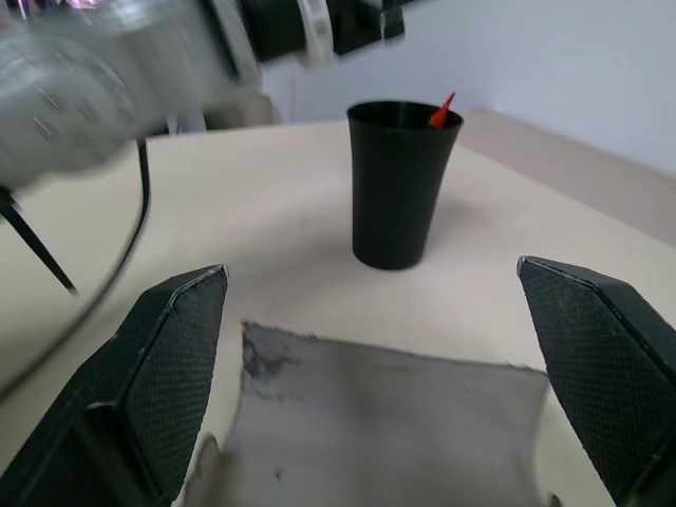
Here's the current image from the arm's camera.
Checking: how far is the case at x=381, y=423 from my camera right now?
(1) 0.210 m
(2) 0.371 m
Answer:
(1)
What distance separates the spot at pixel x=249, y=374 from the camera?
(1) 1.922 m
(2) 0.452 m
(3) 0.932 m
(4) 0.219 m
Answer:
(4)
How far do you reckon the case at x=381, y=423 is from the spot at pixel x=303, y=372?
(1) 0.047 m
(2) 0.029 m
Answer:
(1)
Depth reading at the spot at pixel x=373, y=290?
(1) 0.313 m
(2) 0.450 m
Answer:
(1)
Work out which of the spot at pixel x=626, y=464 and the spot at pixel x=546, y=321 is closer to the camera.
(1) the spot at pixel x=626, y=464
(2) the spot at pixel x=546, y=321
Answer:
(1)
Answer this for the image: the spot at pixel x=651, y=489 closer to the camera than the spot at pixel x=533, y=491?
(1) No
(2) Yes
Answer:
(2)
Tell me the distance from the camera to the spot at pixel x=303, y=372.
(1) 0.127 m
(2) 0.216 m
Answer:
(2)
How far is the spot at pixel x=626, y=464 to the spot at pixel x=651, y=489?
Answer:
0.004 m.
